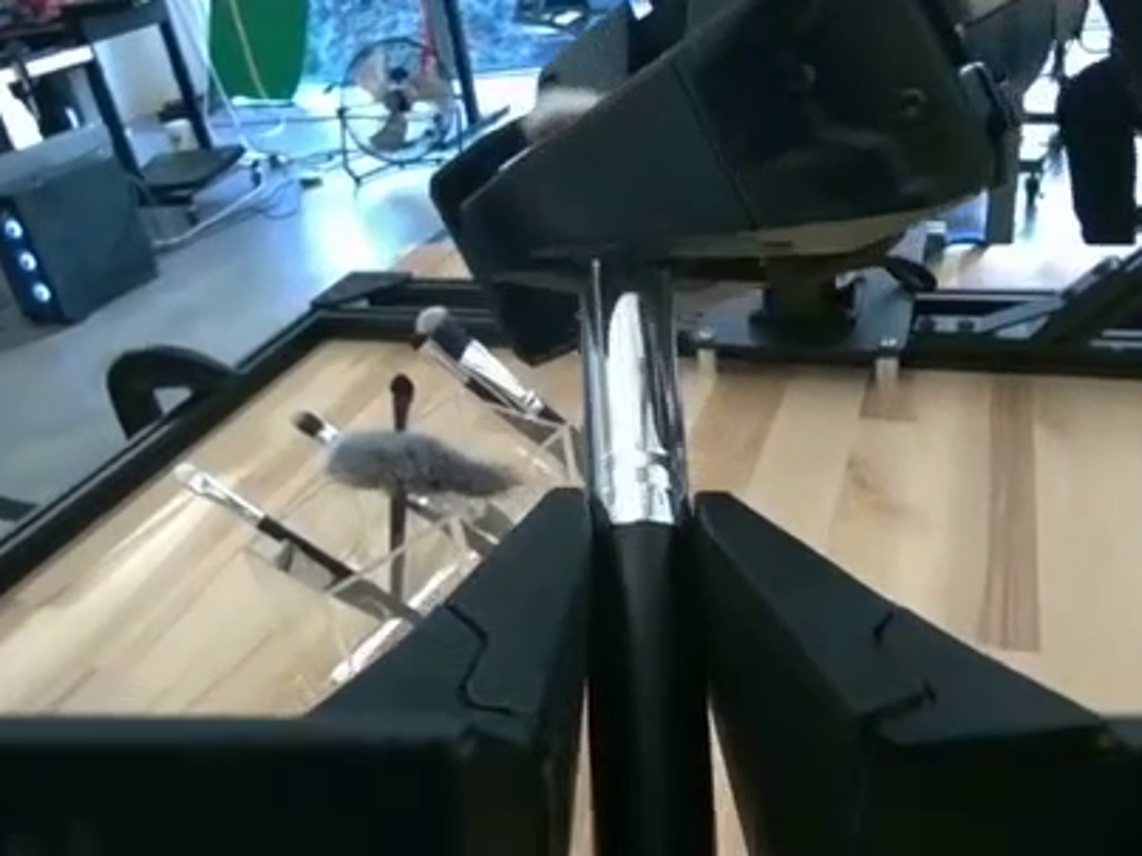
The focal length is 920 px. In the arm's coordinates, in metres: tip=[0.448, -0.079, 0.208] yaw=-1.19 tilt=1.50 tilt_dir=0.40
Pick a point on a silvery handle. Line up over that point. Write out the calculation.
Silvery handle: pixel (633, 437)
Where the gripper would land: (646, 538)
Gap right in the image ~ 0.001 m
Gap up in the image ~ 0.003 m
Image right, in the arm's axes = (cos(yaw), sin(yaw)) = (cos(-1.19), sin(-1.19)) = (0.372, -0.928)
Image up, in the arm's axes = (-sin(yaw), cos(yaw)) = (0.928, 0.372)
Move = gap right * image right + gap up * image up = 0.001 * (0.372, -0.928) + 0.003 * (0.928, 0.372) = (0.003, 0.000) m
Target = tip + move = (0.448, -0.079) + (0.003, 0.000) = (0.451, -0.079) m
Length of the move = sqrt(0.003**2 + 0.000**2) = 0.003 m
Lined up to begin with (within 0.02 m)? 0.003 < 0.02, so yes
